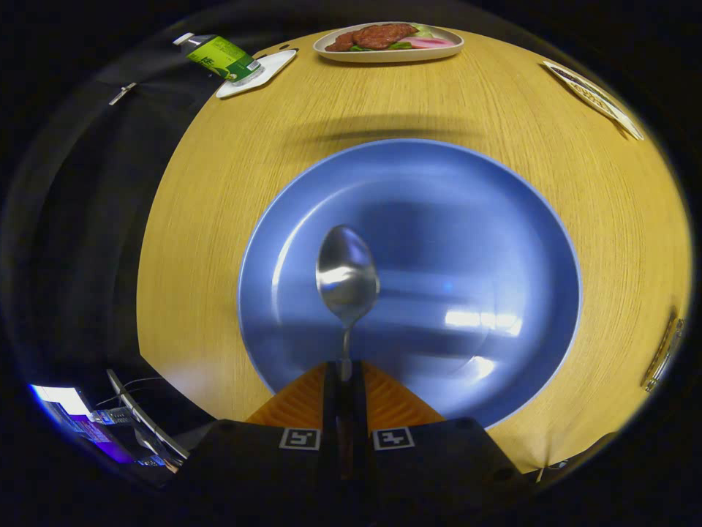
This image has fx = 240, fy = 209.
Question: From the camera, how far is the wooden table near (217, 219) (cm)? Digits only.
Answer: 21.7

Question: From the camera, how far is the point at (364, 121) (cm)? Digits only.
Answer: 17.7

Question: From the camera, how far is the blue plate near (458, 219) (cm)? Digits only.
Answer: 13.5

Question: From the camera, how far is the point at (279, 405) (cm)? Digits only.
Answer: 8.5

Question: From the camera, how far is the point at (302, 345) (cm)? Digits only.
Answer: 15.5

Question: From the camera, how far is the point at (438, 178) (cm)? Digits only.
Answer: 13.6

